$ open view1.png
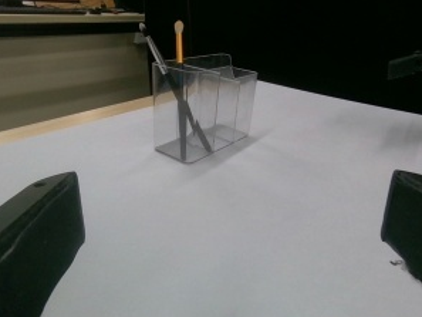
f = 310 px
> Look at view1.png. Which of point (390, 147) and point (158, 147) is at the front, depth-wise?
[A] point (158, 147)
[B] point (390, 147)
A
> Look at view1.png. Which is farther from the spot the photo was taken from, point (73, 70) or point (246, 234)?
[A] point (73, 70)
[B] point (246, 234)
A
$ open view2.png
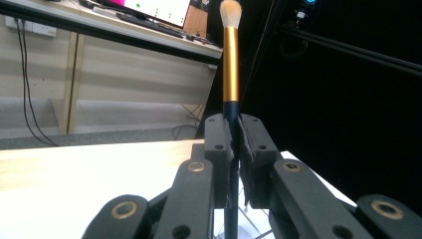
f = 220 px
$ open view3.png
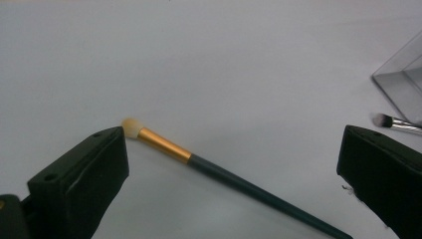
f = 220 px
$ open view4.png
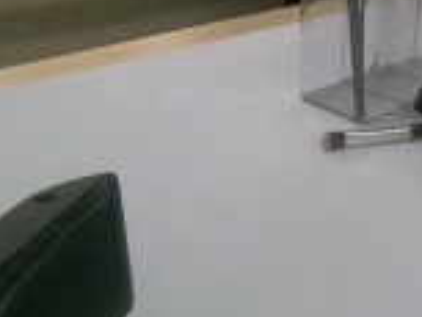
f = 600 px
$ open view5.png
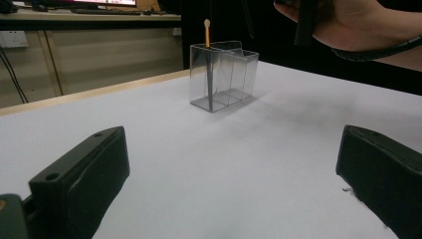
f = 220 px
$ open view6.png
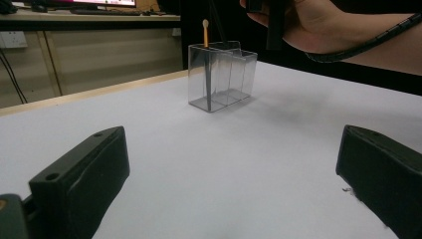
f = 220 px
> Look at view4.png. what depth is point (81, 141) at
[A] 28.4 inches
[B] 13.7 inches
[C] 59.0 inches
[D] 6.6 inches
B
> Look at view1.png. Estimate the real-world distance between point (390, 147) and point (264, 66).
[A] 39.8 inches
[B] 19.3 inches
A
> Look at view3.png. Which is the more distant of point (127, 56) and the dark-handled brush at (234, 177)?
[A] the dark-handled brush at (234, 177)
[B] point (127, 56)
B
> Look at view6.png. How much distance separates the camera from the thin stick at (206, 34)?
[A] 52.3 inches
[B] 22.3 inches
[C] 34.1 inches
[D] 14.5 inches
D
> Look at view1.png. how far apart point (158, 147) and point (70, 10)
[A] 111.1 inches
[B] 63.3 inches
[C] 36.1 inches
B
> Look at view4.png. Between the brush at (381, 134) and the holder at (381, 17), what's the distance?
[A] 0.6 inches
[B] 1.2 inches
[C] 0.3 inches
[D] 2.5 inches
D
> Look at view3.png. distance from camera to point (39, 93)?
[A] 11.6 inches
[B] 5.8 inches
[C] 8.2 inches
B
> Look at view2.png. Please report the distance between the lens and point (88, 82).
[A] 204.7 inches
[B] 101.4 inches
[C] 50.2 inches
C
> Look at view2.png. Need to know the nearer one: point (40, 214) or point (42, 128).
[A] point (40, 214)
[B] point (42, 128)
A
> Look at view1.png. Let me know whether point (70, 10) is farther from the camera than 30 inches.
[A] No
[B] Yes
B
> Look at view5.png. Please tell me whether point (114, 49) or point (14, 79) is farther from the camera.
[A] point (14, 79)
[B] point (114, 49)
B
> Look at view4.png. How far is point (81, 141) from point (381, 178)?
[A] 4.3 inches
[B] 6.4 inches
B
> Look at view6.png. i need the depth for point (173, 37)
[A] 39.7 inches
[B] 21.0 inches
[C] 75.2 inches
C
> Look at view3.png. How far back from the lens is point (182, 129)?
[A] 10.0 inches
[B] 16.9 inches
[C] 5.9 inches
C
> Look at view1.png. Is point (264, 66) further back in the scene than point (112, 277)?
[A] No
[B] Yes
B
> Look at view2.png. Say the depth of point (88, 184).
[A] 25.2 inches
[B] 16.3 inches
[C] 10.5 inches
C
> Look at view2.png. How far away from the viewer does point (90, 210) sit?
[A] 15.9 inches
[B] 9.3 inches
B
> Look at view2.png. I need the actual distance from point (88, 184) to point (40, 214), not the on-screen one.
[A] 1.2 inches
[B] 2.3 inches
B
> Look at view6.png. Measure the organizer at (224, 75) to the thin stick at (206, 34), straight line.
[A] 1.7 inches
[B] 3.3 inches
B
